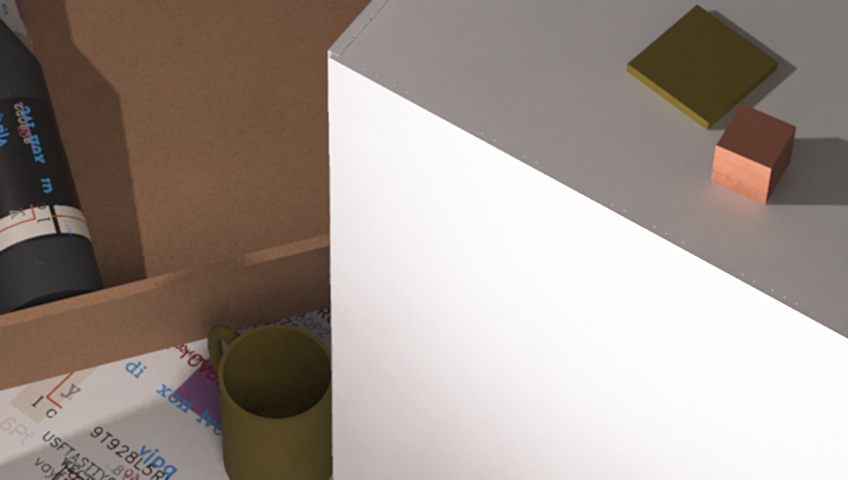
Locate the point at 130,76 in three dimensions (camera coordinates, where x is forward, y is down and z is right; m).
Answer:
(2.559, -0.120, -0.215)

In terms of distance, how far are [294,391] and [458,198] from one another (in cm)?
60.4

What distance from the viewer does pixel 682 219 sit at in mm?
1713

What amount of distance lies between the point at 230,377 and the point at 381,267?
1.497 feet

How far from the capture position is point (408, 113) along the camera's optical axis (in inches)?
69.32

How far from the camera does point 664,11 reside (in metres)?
1.789

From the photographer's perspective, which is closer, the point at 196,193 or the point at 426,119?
the point at 426,119

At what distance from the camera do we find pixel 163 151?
2.519 m

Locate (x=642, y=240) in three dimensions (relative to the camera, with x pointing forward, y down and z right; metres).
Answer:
(1.717, 0.000, 0.108)

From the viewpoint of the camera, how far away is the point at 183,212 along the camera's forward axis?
248.8cm

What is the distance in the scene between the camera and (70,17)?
2590 millimetres

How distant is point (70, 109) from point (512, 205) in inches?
32.92

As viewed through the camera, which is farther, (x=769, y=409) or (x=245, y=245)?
(x=245, y=245)

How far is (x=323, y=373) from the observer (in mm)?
2326

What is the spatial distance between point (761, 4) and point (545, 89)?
4.95 inches

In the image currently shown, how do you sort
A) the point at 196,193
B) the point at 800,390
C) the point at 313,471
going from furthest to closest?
the point at 196,193 > the point at 313,471 > the point at 800,390

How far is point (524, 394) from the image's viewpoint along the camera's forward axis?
6.208 feet

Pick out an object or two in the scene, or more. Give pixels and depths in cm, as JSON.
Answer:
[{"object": "mug", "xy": [274, 390], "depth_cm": 237.3}, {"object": "cube", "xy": [753, 153], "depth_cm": 170.0}]
